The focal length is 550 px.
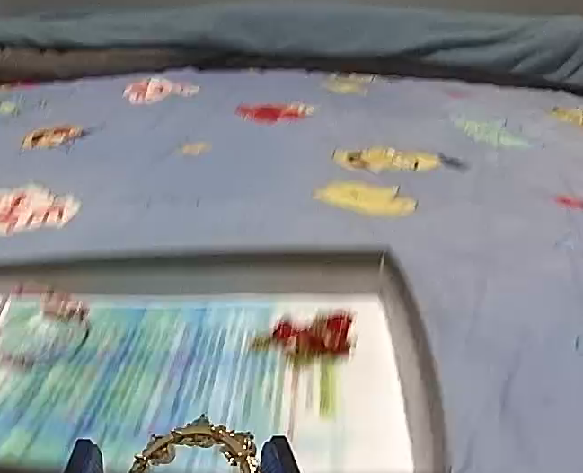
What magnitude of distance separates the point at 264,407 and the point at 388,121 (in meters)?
0.631

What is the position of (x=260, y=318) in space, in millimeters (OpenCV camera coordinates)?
(-19, 49, 334)

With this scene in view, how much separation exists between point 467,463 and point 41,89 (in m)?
1.124

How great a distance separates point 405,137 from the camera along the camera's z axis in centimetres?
73.0

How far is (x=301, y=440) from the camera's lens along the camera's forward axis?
239 millimetres

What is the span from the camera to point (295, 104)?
918mm

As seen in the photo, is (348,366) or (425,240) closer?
(348,366)

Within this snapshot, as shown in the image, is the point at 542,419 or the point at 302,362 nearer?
the point at 542,419

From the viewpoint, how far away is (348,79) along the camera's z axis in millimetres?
1134

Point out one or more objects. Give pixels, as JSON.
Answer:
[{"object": "pale necklace", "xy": [39, 326]}]

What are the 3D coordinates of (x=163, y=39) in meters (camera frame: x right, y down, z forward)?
(-0.273, -0.460, 1.198)

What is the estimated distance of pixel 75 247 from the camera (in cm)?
44.1

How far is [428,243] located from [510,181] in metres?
0.212

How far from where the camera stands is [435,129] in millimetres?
774

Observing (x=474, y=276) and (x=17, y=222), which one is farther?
(x=17, y=222)

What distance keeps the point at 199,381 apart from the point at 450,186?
0.381 meters

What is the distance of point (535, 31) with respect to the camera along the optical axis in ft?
3.760

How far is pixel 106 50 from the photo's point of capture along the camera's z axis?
3.919 ft
